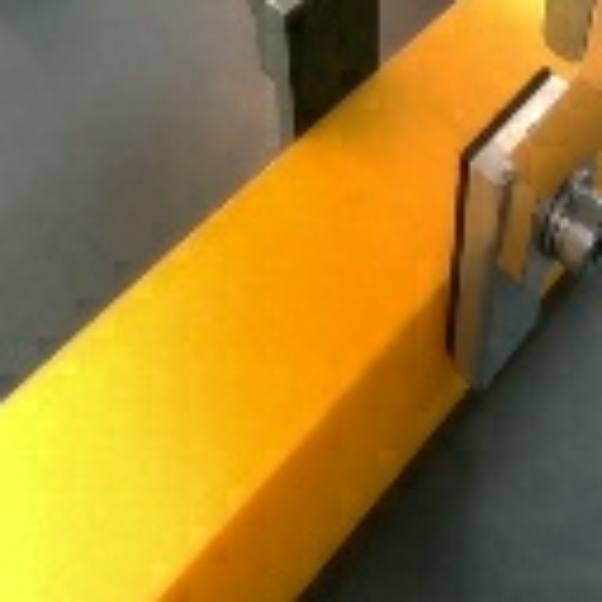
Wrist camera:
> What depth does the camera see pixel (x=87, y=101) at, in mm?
228mm
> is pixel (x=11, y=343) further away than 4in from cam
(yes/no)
Yes
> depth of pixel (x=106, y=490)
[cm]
10.6cm
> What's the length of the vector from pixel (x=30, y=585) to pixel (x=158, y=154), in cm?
13.1cm
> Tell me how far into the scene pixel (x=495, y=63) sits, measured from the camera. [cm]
14.7cm
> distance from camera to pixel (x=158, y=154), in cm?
21.6cm
